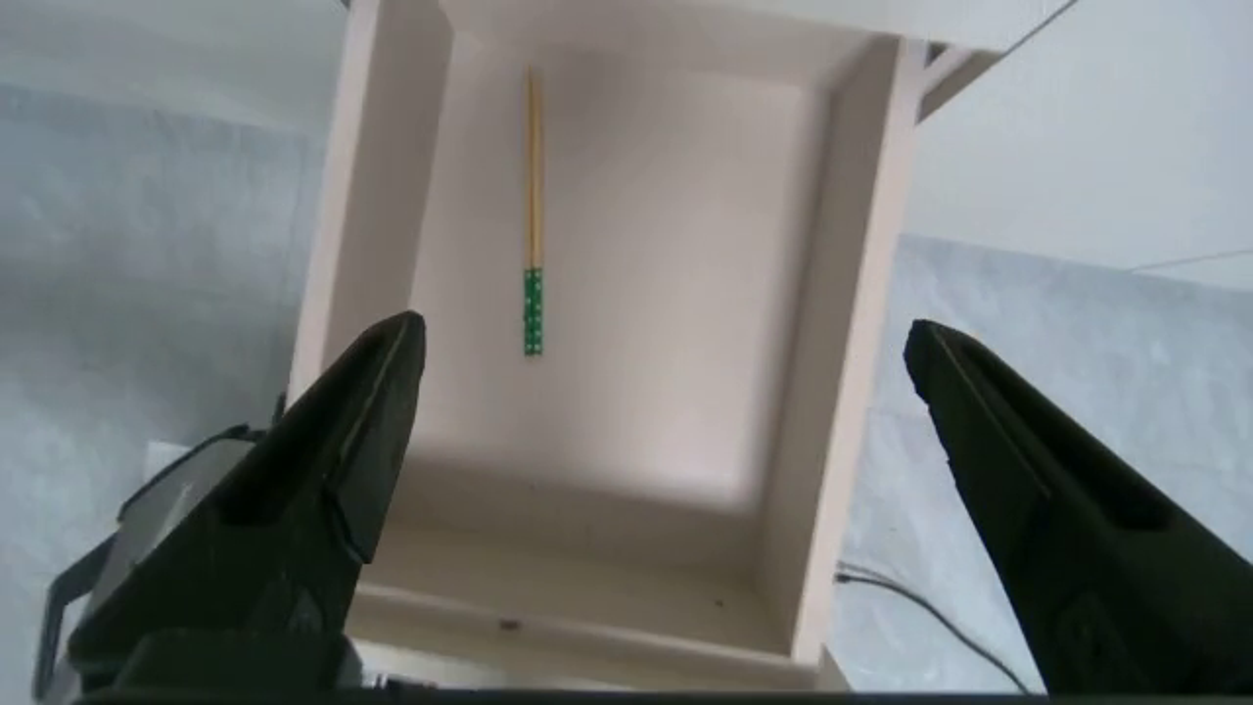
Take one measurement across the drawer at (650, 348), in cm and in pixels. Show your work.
Physical size ≈ 36.3 cm
Endpoints: (306, 293), (871, 384)
Size in the image = √((871 − 306)² + (384 − 293)²) = 572 px
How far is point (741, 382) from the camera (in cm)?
53.7
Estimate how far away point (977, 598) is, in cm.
93.0
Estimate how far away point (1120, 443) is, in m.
0.894
